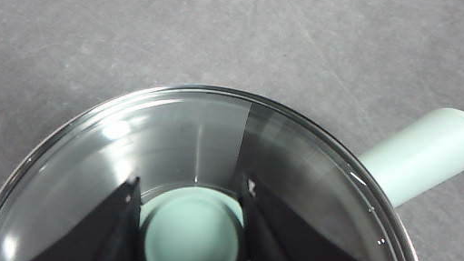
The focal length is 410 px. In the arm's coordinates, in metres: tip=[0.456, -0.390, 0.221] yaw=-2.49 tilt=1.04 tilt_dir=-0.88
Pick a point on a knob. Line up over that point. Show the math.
Knob: at (192, 248)
Going straight down, the gripper lands at: (194, 187)
Error right in the picture ≈ -0.001 m
Error up in the picture ≈ -0.019 m
Picture right, in the arm's axes = (cos(yaw), sin(yaw)) = (cos(-2.49), sin(-2.49)) = (-0.795, -0.606)
Picture up, in the arm's axes = (-sin(yaw), cos(yaw)) = (0.606, -0.795)
Move = error right × picture right + error up × picture up = -0.001 × (-0.795, -0.606) + (-0.019) × (0.606, -0.795) = (-0.011, 0.016) m
New position = tip + move = (0.456, -0.390) + (-0.011, 0.016) = (0.445, -0.374) m
Length of the move = √((-0.011)² + 0.016²) = 0.019 m
Lined up to begin with (within 0.02 m)? 0.019 < 0.02, so yes
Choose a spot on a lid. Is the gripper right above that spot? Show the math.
Lid: at (167, 142)
Going straight down, the gripper lands at: (194, 187)
Error right in the picture ≈ -0.016 m
Error up in the picture ≈ 0.048 m
Picture right, in the arm's axes = (cos(yaw), sin(yaw)) = (cos(-2.49), sin(-2.49)) = (-0.795, -0.606)
Picture up, in the arm's axes = (-sin(yaw), cos(yaw)) = (0.606, -0.795)
Move = error right × picture right + error up × picture up = -0.016 × (-0.795, -0.606) + 0.048 × (0.606, -0.795) = (0.042, -0.028) m
New position = tip + move = (0.456, -0.390) + (0.042, -0.028) = (0.498, -0.418) m
Length of the move = √(0.042² + (-0.028)²) = 0.050 m
Lined up (within 0.02 m)? 0.050 ≥ 0.02, so no
